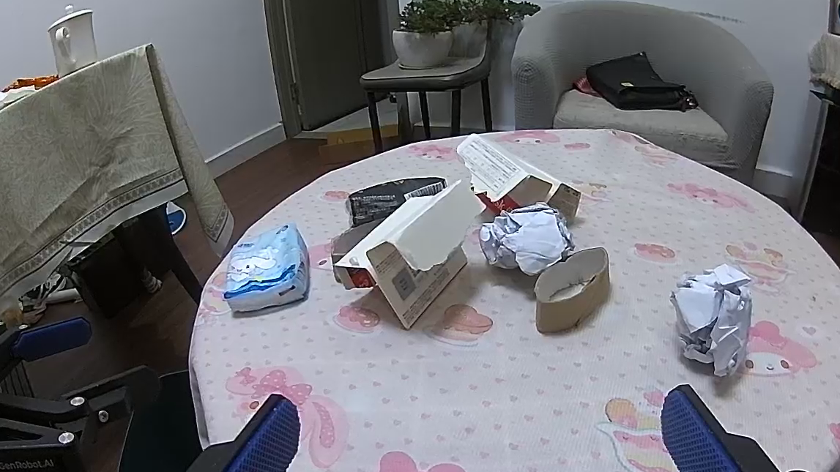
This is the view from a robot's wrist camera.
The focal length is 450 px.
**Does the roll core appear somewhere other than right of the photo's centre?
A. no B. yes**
A

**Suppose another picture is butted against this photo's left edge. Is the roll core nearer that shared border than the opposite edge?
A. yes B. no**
B

